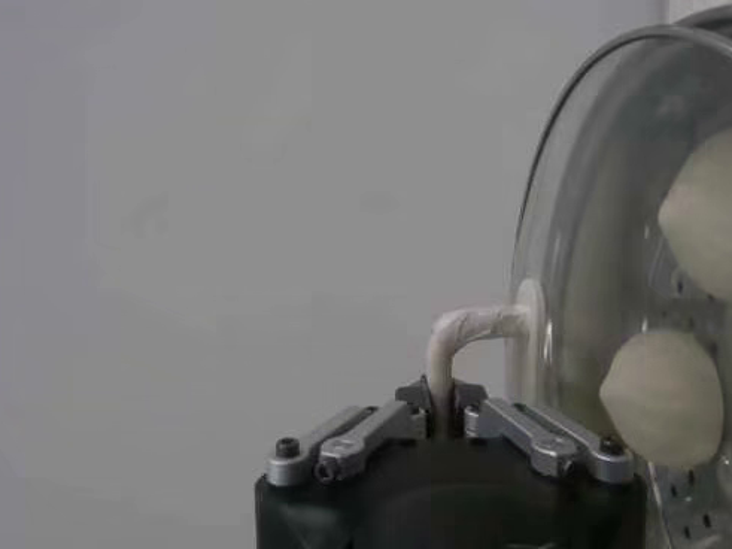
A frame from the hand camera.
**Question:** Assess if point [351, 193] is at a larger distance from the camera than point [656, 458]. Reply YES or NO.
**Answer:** YES

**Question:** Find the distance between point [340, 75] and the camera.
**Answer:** Maybe 55.6 centimetres.

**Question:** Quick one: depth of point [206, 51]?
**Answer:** Maybe 55.2 centimetres.

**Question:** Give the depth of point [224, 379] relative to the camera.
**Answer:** It's roughly 55.8 centimetres from the lens.

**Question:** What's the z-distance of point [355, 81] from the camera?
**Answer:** It's about 55.6 centimetres away.

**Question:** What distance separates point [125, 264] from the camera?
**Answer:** I'd estimate 55.6 centimetres.

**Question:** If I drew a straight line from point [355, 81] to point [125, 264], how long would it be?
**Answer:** Straight line: 32.4 centimetres.

